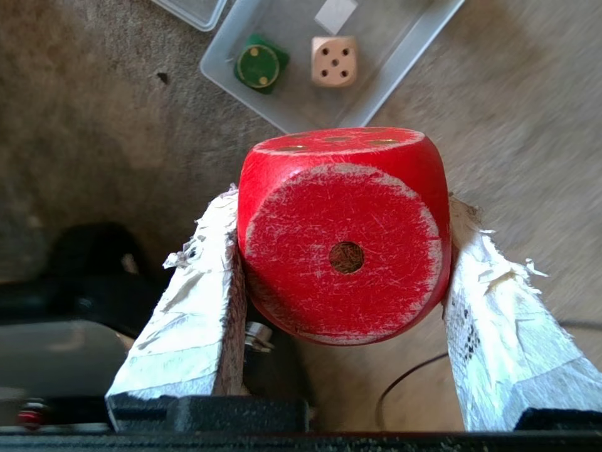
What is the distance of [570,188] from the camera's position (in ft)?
1.781

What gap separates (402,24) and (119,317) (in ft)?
1.418

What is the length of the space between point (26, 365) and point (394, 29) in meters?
0.521

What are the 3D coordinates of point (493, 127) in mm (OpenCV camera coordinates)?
(245, -125, 511)

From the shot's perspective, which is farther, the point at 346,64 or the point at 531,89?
the point at 531,89

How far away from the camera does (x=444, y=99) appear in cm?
49.9

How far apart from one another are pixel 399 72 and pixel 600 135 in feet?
0.962

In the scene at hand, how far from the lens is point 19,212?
1.970 ft

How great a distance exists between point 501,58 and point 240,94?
1.035 feet

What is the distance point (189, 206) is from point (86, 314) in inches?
9.38

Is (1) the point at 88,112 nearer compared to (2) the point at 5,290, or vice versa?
(2) the point at 5,290

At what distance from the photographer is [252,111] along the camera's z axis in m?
0.515

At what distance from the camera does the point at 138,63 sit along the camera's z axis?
498 millimetres

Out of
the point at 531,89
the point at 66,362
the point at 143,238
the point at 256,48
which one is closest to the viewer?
the point at 66,362

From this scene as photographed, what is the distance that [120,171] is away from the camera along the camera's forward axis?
563 mm

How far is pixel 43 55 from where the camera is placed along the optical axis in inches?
19.70

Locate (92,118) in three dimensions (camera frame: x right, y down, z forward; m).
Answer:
(-0.272, -0.140, 0.531)

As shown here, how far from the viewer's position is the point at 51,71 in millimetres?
507

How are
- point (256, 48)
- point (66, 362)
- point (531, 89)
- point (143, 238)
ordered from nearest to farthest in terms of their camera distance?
point (66, 362), point (256, 48), point (531, 89), point (143, 238)

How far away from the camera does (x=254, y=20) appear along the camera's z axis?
46.7 cm

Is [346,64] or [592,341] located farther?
[592,341]

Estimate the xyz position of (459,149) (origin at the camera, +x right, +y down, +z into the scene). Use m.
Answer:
(0.207, -0.100, 0.525)

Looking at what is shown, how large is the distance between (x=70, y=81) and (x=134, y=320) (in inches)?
12.97
